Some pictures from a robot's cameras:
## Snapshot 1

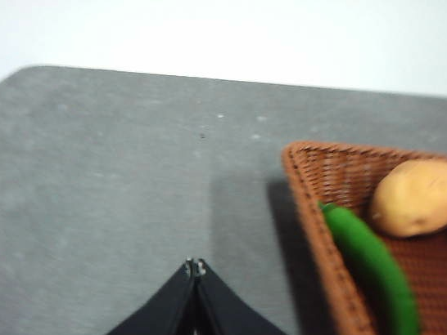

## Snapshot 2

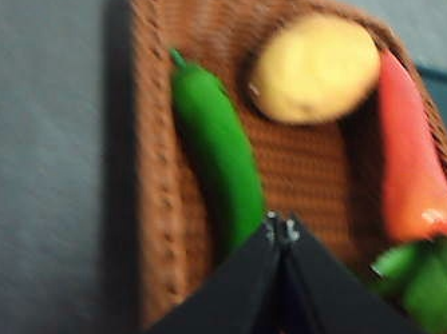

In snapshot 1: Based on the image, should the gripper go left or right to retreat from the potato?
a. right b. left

b

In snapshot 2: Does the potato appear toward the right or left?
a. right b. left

a

